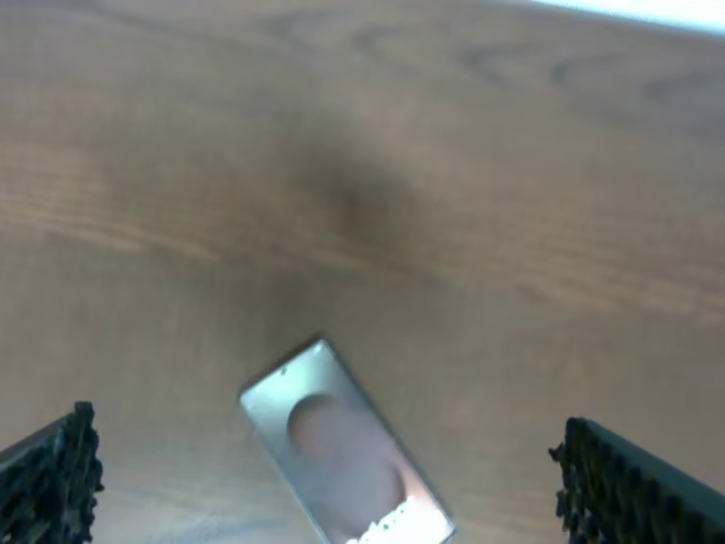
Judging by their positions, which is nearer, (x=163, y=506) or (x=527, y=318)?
(x=163, y=506)

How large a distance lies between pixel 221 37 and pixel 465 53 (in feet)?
0.808

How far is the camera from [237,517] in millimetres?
326

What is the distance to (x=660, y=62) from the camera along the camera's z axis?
55.0cm

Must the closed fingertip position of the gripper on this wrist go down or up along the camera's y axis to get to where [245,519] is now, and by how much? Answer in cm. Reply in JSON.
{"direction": "down", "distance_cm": 13.3}

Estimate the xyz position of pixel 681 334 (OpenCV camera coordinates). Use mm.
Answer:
(275, 54, 431)

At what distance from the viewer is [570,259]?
440 millimetres

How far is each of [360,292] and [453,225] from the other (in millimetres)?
106

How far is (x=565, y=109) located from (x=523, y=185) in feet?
0.358

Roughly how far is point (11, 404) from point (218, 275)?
0.167 m

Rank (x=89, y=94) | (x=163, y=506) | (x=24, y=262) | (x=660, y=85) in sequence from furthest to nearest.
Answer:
1. (x=660, y=85)
2. (x=89, y=94)
3. (x=24, y=262)
4. (x=163, y=506)

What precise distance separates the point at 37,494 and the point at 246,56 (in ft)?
1.509

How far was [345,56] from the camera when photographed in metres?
0.482

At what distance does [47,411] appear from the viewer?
12.97 inches

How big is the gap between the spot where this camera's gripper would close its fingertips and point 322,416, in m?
0.264

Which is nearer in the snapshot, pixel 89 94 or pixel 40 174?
pixel 40 174

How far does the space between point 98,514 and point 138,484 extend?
29mm

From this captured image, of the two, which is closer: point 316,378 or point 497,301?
point 316,378

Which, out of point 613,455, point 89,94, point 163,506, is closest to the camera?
point 613,455

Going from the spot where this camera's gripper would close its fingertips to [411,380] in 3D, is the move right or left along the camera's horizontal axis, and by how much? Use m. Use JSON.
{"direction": "right", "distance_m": 0.042}

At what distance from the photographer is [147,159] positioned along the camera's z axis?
40.9 cm

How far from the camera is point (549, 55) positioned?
527 mm

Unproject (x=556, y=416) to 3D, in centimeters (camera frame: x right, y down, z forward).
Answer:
(15.0, 11.2, 38.6)

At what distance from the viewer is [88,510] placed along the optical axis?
92 millimetres

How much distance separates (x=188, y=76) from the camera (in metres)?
0.445

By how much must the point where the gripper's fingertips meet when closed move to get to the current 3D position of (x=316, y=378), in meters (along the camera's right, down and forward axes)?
(-0.029, 0.044, 0.262)

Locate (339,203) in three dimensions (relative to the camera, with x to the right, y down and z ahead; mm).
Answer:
(-21, -59, 423)
